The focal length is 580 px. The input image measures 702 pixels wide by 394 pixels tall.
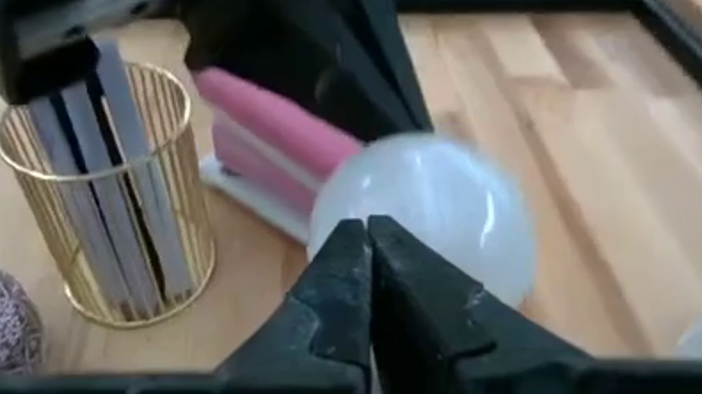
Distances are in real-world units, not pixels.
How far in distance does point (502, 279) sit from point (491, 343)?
0.242 feet

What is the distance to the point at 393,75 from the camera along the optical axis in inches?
6.77

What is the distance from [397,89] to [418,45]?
299 mm

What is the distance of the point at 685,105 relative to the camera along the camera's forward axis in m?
0.414

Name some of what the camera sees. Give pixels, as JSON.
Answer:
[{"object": "gold wire basket", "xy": [109, 197]}]

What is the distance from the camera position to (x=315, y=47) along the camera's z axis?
16.2 cm

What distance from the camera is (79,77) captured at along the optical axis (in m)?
0.168

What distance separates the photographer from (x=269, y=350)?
61mm

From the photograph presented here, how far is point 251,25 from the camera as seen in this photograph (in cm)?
17.0

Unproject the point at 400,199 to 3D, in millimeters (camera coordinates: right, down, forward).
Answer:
(11, 0, 135)

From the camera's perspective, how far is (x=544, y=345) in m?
0.064

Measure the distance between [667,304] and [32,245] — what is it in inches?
12.97

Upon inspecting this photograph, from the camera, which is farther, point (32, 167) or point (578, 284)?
point (578, 284)

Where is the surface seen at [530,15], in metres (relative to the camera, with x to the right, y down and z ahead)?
(0.155, -0.158, 0.496)

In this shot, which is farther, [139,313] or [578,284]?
[578,284]

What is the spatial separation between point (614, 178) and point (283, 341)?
0.342 m

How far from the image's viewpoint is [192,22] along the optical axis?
0.546 ft

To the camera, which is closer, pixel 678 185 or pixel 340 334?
pixel 340 334
